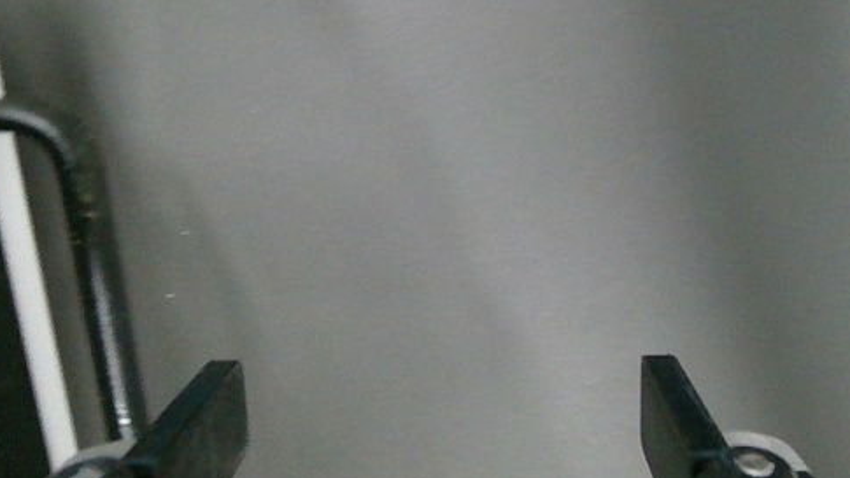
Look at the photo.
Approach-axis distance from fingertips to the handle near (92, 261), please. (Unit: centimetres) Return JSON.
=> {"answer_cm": 1.3}
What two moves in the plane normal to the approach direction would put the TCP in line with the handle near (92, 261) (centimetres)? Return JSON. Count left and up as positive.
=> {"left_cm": 9.3, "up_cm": 3.1}
